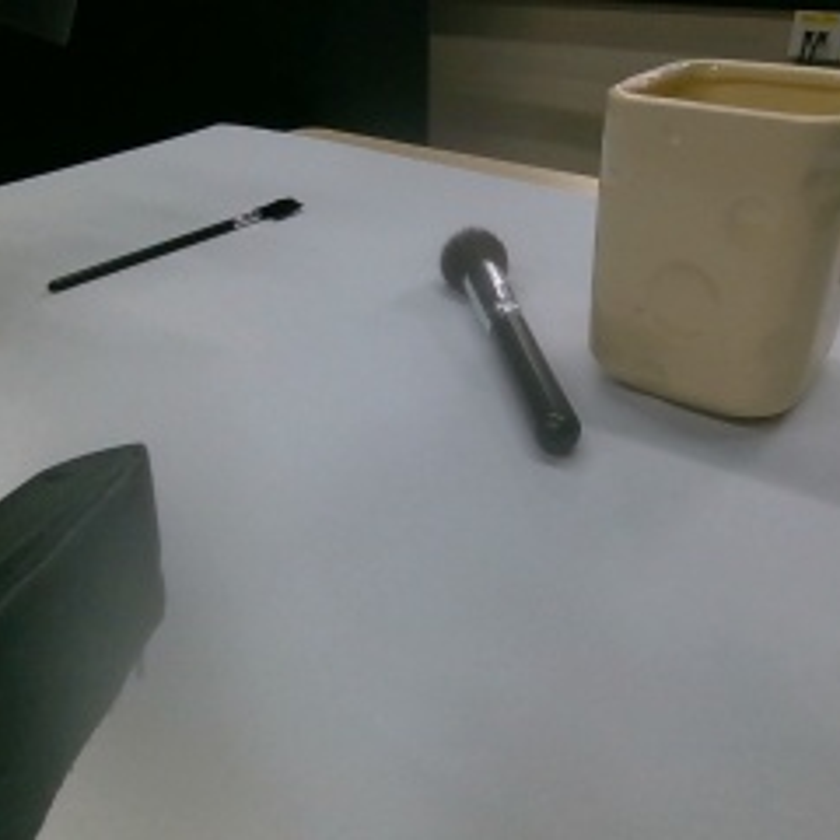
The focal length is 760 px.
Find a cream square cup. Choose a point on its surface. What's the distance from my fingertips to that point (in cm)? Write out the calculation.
Where the fingertips would meet: pixel (517, 462), depth ≈ 11.2 cm
Cream square cup: pixel (740, 138), depth ≈ 22.5 cm
Ahead = object depth − fingertip depth = 22.5 − 11.2 = 11.3 cm
Right of the fingertips ≈ 7.5 cm
Down from the fingertips ≈ -9.0 cm
Total distance = √(ahead² + right² + down²) = √(11.3² + 7.5² + (-9.0)²) = 16.3 cm
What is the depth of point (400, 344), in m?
0.336
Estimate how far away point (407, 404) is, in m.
0.297
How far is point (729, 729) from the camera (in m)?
0.178
